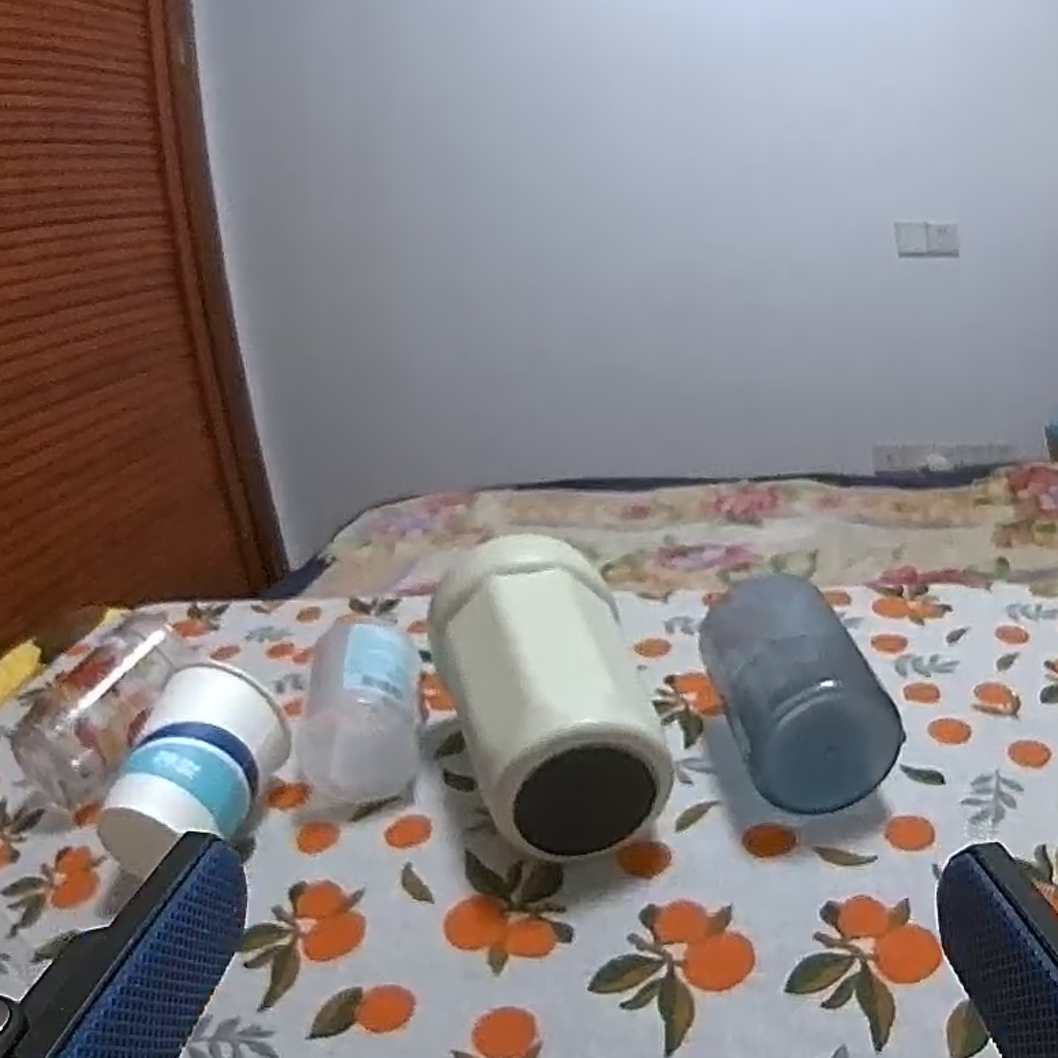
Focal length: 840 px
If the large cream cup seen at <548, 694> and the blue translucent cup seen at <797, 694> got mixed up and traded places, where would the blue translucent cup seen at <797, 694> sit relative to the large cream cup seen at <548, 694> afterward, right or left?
left
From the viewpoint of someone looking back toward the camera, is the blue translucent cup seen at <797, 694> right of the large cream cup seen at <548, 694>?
no
